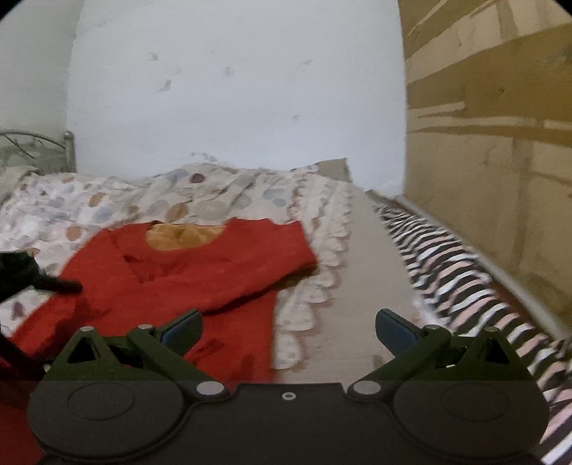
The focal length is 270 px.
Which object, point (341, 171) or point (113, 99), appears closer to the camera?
point (341, 171)

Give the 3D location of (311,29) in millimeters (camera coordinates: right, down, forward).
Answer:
(119, -1191, 1100)

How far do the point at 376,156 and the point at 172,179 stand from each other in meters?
1.085

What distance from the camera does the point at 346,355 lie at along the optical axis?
0.229 metres

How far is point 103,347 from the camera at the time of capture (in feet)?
0.219

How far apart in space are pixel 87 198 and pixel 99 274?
464 millimetres

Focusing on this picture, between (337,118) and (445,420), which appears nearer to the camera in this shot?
(445,420)

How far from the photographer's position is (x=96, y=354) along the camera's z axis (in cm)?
6.5

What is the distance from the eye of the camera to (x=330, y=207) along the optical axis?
56.7 centimetres

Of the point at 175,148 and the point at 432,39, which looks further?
the point at 175,148

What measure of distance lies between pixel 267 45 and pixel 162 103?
0.703 metres

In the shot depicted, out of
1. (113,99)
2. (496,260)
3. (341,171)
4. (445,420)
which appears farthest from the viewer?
(113,99)

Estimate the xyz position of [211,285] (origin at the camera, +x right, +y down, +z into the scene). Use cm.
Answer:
(-9.3, 4.5, 30.7)

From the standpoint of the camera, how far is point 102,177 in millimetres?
685

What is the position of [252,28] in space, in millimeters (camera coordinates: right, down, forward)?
(-209, -1227, 1118)

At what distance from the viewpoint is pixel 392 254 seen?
45.6 centimetres

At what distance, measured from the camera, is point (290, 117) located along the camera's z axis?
4.295ft

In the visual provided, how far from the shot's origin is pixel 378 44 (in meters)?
1.088

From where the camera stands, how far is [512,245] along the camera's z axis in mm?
504

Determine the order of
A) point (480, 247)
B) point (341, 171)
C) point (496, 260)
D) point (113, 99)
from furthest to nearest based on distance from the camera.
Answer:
point (113, 99), point (341, 171), point (480, 247), point (496, 260)

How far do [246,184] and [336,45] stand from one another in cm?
110.1

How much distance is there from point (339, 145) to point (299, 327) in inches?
49.96

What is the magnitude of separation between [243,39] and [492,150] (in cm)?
135.0
